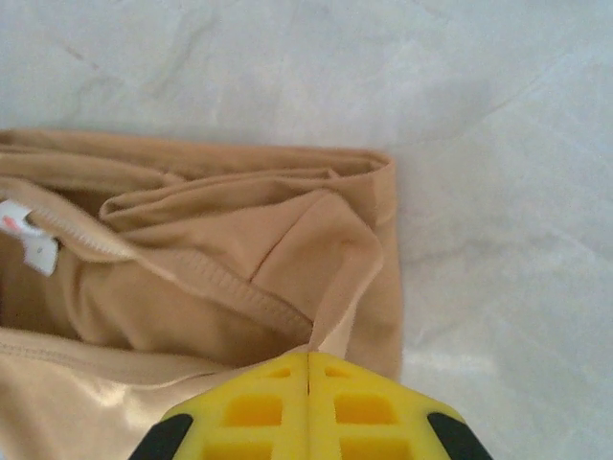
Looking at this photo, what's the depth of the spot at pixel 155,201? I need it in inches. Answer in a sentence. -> The spot at pixel 155,201 appears at a camera distance of 5.8 in.
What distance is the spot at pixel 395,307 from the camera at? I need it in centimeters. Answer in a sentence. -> The camera is separated from the spot at pixel 395,307 by 13.7 cm.
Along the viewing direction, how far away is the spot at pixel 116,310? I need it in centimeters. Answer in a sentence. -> The depth of the spot at pixel 116,310 is 15.3 cm.
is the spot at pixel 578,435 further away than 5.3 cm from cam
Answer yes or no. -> yes
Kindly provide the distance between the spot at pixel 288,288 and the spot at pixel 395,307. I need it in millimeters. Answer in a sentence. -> A straight line from the spot at pixel 288,288 to the spot at pixel 395,307 would be 39 mm long.
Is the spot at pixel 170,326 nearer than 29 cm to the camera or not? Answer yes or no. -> yes
